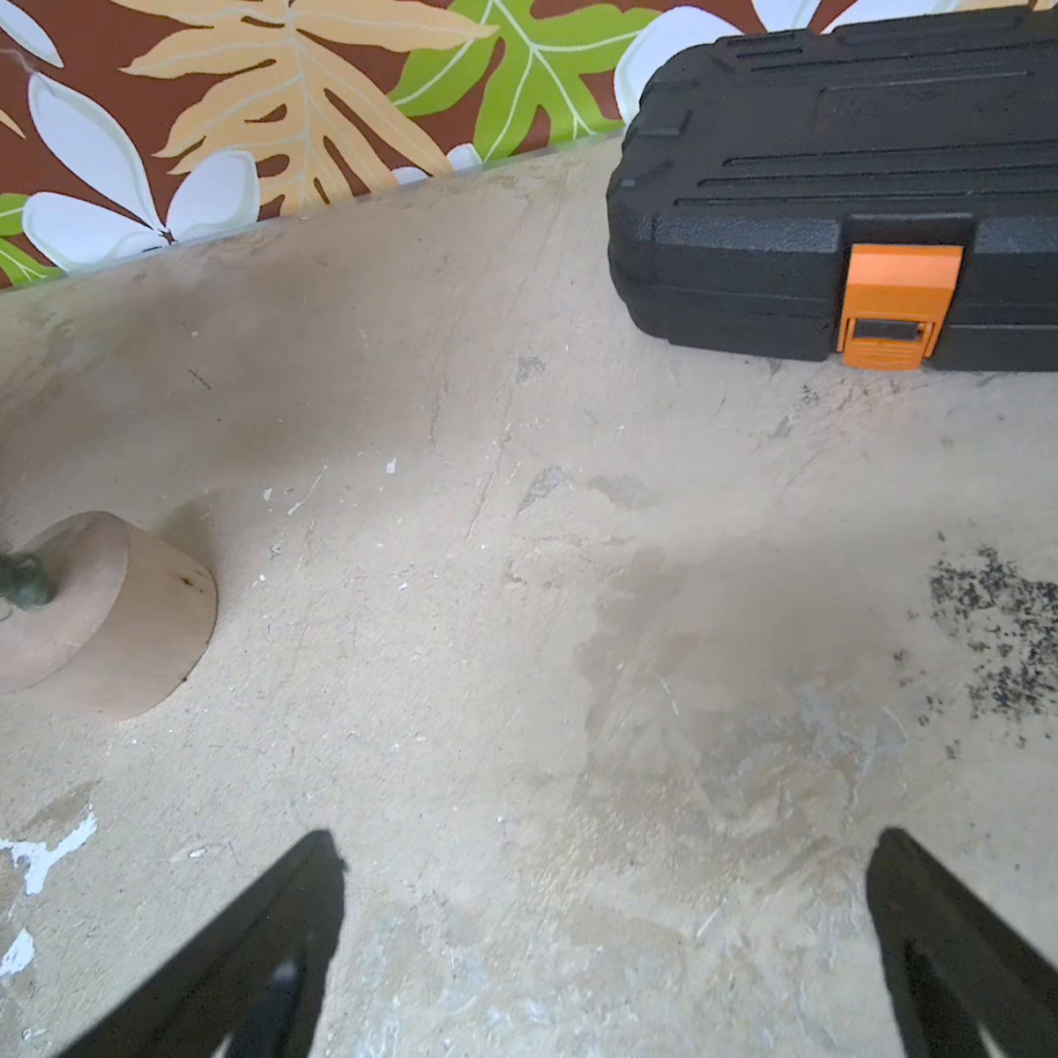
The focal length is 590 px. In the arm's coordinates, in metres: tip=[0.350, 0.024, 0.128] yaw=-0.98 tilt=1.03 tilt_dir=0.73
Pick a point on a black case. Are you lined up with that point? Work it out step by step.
Black case: pixel (969, 183)
Going straight down, the gripper lands at: (684, 893)
Offset right in the image ~ 0.122 m
Offset up in the image ~ 0.202 m
Image right, in the arm's axes = (cos(yaw), sin(yaw)) = (cos(-0.98), sin(-0.98)) = (0.557, -0.830)
Image up, in the arm's axes = (-sin(yaw), cos(yaw)) = (0.830, 0.557)
Move = offset right * image right + offset up * image up = 0.122 * (0.557, -0.830) + 0.202 * (0.830, 0.557) = (0.236, 0.011) m
Goal = tip + move = (0.350, 0.024) + (0.236, 0.011) = (0.586, 0.035) m
Distance to move = sqrt(0.236**2 + 0.011**2) = 0.236 m
Lined up (within 0.02 m)? 0.236 >= 0.02, so no
